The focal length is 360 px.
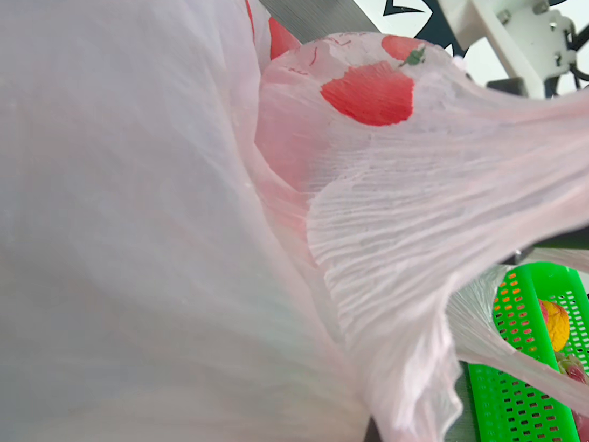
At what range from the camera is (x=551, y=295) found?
45.6 cm

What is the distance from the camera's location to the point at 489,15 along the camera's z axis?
152mm

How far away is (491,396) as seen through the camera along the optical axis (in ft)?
1.010

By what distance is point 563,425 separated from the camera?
237 millimetres

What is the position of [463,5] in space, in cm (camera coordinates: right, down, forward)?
(7.6, -9.1, 15.1)

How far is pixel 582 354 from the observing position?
400 mm

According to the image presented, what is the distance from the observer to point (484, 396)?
314 millimetres

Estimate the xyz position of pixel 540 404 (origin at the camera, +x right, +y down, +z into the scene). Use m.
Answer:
(0.203, 0.145, 0.259)

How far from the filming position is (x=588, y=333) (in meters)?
0.404

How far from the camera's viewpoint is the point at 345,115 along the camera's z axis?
0.126 metres

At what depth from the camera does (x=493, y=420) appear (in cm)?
29.9
